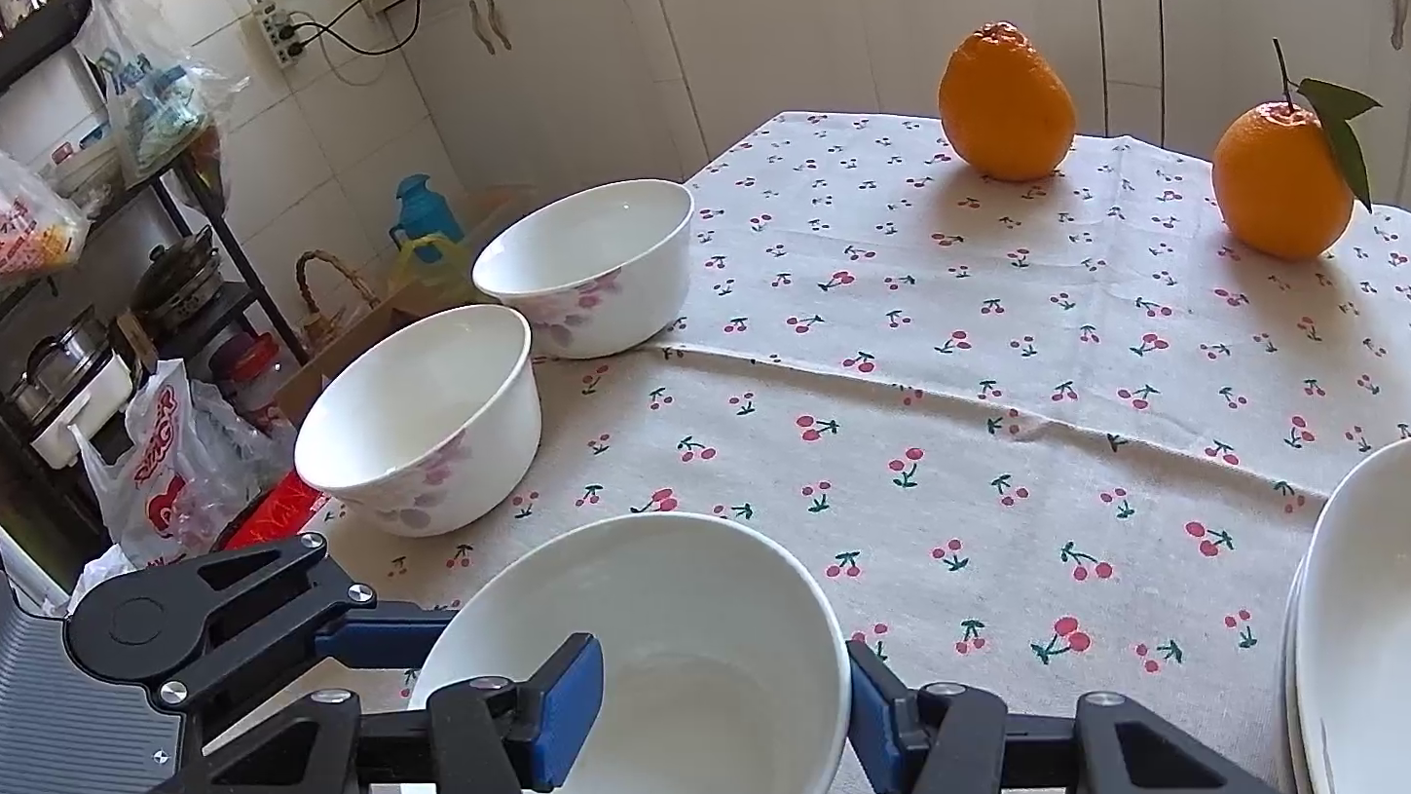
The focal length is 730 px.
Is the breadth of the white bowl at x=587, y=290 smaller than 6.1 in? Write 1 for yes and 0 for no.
1
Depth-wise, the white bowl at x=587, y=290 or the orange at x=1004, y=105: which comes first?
The white bowl.
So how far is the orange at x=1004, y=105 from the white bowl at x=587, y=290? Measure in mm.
248 mm.
